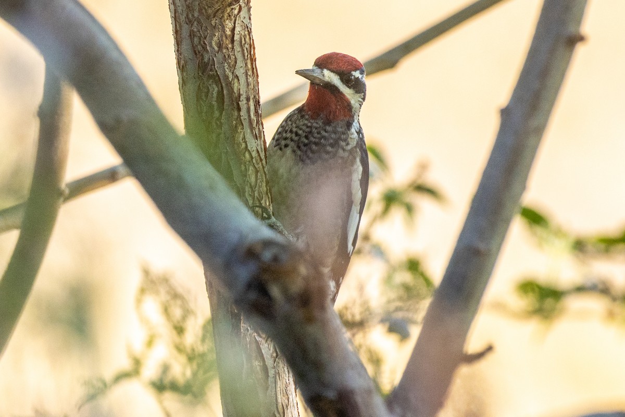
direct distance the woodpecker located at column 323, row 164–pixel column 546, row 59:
0.323 m
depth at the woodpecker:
0.697 m
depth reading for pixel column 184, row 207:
0.344 m
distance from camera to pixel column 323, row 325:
0.338 m
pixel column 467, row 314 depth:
0.366 m
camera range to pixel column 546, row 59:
0.386 m
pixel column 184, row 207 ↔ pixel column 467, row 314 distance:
0.111 m
